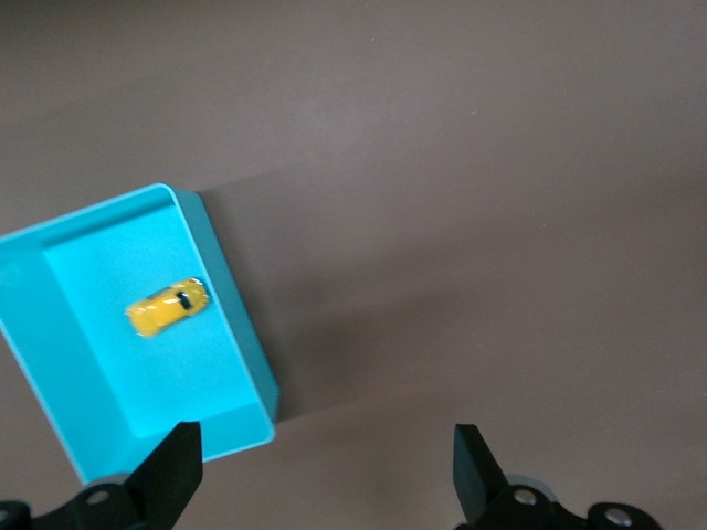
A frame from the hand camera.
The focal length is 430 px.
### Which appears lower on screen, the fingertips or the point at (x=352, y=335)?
the fingertips

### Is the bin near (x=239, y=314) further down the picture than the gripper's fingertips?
no

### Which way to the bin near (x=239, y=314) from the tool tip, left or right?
left

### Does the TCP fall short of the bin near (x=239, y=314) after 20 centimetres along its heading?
yes

